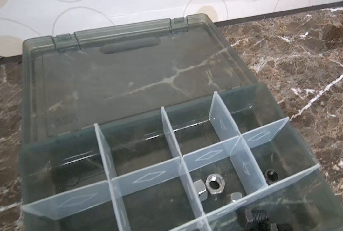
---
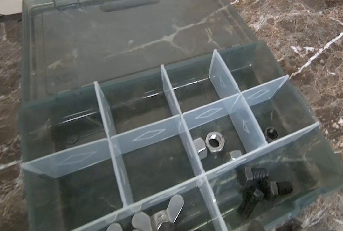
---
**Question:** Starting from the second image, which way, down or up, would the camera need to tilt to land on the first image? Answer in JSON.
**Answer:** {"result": "up"}

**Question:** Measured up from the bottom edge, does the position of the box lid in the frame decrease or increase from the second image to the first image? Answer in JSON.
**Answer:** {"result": "decrease"}

